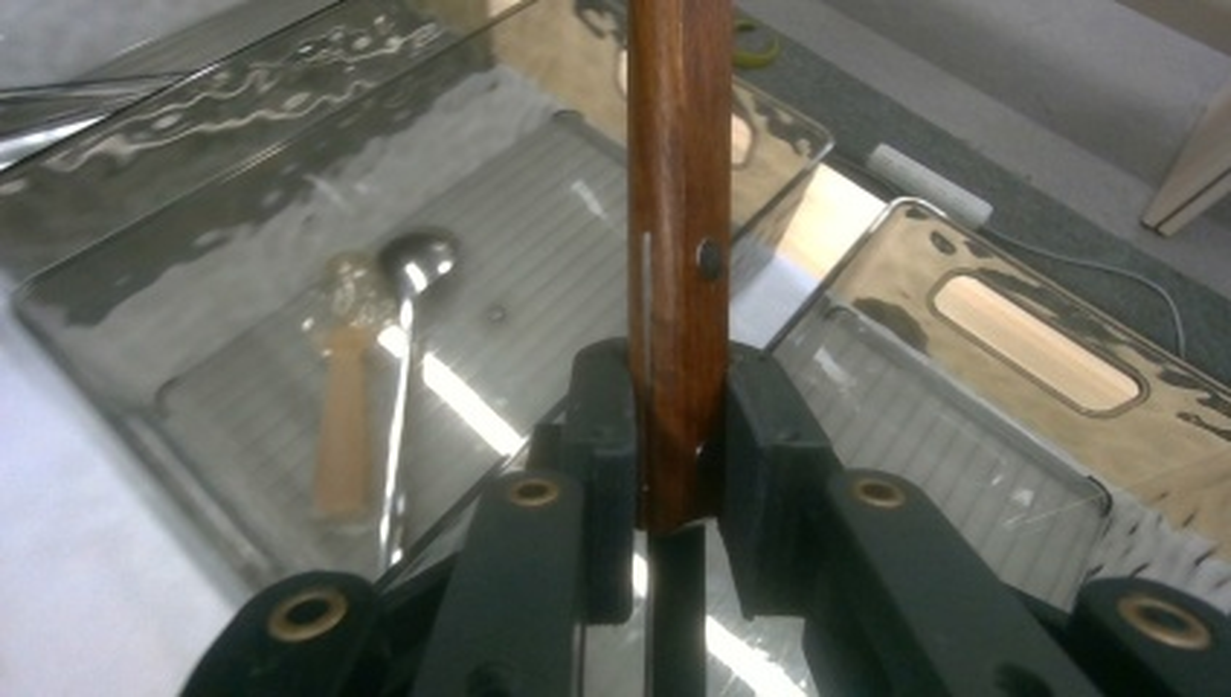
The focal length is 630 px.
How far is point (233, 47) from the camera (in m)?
0.363
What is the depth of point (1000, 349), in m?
0.270
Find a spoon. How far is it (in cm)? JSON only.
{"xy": [416, 259], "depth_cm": 29.3}
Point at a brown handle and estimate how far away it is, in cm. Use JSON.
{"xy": [344, 457], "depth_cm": 25.0}
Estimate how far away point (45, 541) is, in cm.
23.0
